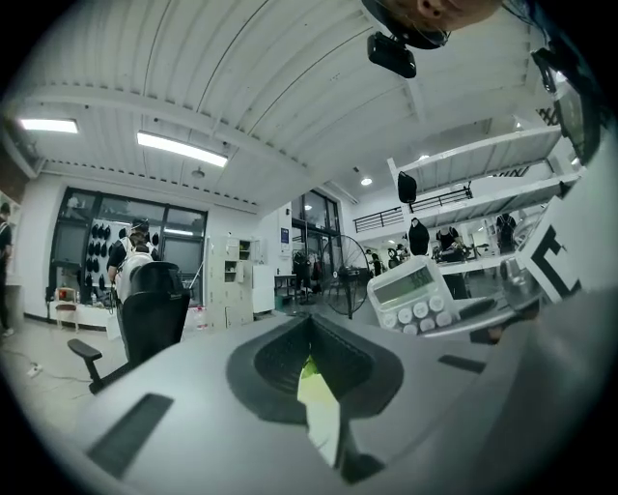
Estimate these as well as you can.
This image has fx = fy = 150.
Input: Any idea how far the point at (186, 185) is from the point at (221, 176)? Measure in metres. Tell me briefly.
Output: About 0.87m, straight-line.
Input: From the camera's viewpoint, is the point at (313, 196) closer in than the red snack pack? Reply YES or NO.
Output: I can't answer that: there isn't a red snack pack in the photo.
Input: I want to know how far the calculator is from the camera. Measure in metres. Answer in a sentence.
Output: The camera is 0.14m from the calculator.
